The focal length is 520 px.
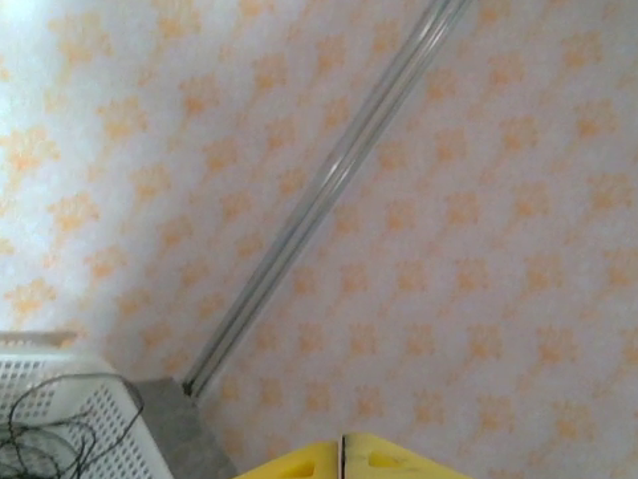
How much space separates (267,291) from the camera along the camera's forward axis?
0.88m

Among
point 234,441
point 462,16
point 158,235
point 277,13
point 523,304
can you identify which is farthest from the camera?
point 234,441

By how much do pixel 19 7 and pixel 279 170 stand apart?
0.38m

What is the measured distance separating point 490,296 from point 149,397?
21.88 inches

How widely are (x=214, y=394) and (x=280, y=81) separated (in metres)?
0.57

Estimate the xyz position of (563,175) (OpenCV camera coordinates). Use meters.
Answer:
(0.310, -0.081, 0.651)

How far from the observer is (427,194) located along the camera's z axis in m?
0.75

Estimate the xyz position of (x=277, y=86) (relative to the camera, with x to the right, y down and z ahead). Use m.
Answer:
(-0.051, -0.192, 0.675)

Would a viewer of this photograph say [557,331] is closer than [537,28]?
Yes

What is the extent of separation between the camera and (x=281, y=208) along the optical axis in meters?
0.83

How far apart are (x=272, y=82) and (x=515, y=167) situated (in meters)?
0.33

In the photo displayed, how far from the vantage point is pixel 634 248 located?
23.34 inches

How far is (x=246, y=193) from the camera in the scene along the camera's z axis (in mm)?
756

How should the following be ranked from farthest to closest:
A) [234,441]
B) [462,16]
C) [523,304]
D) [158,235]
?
[234,441] > [462,16] > [158,235] > [523,304]

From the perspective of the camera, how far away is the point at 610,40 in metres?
0.64

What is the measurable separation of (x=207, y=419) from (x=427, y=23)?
29.85 inches

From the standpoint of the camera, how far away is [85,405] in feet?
2.21

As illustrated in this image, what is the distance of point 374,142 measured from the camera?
2.650ft

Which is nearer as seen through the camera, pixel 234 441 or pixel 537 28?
pixel 537 28

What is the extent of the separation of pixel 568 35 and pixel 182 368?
78.9cm

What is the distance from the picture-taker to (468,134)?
72.9 centimetres

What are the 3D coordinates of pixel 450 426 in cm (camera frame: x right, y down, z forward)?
(17.9, 25.5, 69.0)

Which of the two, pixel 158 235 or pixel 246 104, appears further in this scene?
pixel 158 235
